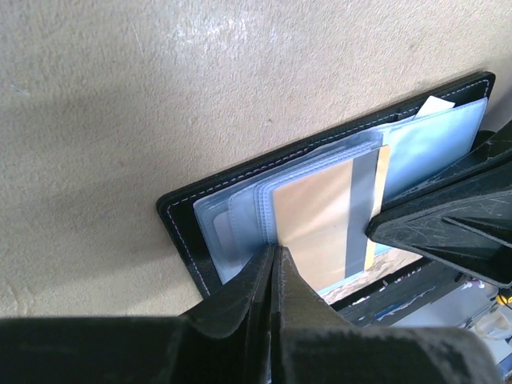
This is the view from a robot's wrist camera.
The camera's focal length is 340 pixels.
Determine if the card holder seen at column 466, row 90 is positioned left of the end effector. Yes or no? No
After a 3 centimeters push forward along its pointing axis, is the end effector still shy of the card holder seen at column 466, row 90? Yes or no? Yes
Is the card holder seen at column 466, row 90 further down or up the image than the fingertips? Up
